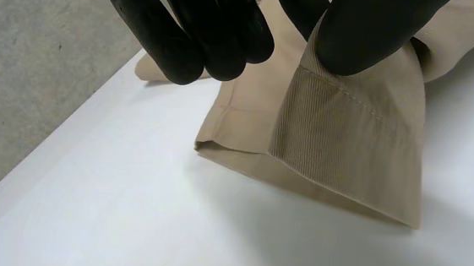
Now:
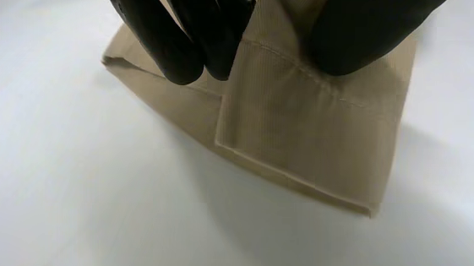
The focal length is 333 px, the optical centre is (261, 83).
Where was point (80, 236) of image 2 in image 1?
out of view
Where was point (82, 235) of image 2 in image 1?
out of view
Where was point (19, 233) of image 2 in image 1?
out of view
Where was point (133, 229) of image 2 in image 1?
out of view
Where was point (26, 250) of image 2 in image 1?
out of view
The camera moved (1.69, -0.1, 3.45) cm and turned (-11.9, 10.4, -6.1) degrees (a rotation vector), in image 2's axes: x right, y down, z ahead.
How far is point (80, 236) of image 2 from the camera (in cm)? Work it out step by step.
Match in image 1: out of view, so can't triangulate
Depth by eye ≈ 16.1 cm
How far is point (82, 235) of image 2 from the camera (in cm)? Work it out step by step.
Match in image 1: out of view, so can't triangulate
Depth by eye ≈ 16.1 cm
